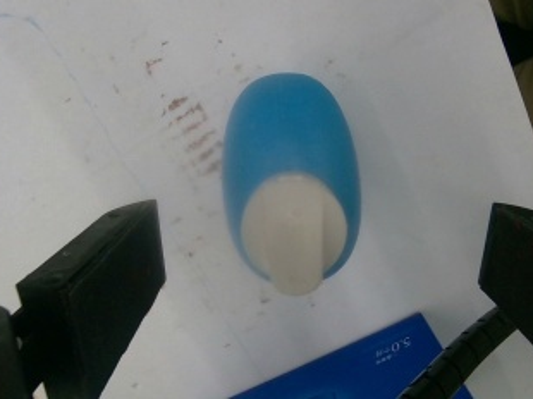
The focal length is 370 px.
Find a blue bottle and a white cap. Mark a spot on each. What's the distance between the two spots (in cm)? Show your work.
Blue bottle: at (289, 160), depth ≈ 12.4 cm
White cap: at (294, 222), depth ≈ 10.7 cm
Difference in the image plane ≈ 1.9 cm
Depth difference = 12.4 − 10.7 = 1.7 cm
Straight-line distance = √(difference in the image plane² + depth difference²) = √(1.9² + 1.7²) = 2.5 cm
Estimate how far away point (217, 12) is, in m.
0.27
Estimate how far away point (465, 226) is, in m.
0.31
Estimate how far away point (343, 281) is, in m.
0.32
